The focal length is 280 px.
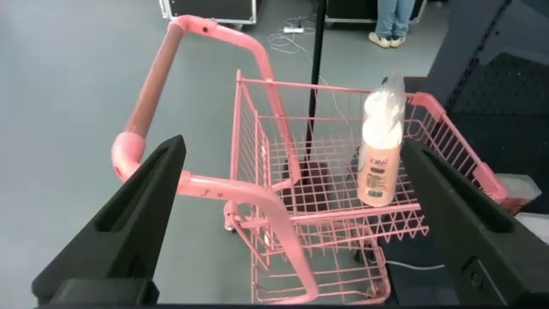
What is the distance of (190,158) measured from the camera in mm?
1513

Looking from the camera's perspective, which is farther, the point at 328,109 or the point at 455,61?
the point at 328,109

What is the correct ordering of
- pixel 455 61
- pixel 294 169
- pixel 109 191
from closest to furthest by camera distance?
pixel 455 61 → pixel 294 169 → pixel 109 191

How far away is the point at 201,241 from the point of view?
1.17 m

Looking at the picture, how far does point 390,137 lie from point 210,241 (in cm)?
91.8

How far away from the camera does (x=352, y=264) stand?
1104 millimetres

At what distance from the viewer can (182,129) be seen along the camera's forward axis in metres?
1.66

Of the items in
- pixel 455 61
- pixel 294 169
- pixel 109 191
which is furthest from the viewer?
pixel 109 191

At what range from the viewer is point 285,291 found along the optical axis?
102.1 centimetres

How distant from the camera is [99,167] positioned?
1462mm

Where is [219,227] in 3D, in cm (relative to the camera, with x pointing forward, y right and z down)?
(120.5, -23.6, 29.8)

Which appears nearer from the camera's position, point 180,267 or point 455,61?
point 455,61

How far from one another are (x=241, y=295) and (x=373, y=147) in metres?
0.83

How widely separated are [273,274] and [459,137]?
2.646 feet

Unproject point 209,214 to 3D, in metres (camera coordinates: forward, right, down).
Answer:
(1.240, -0.284, 0.246)

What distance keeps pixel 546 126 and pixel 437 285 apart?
586mm

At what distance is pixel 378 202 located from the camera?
58.6cm

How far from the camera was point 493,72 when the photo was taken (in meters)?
0.59

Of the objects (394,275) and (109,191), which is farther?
(109,191)

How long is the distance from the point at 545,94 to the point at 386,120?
0.45 meters

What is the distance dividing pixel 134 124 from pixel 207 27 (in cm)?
32.2

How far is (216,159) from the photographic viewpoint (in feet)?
4.99

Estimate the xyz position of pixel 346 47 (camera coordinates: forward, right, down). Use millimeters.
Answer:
(2203, 577, -877)
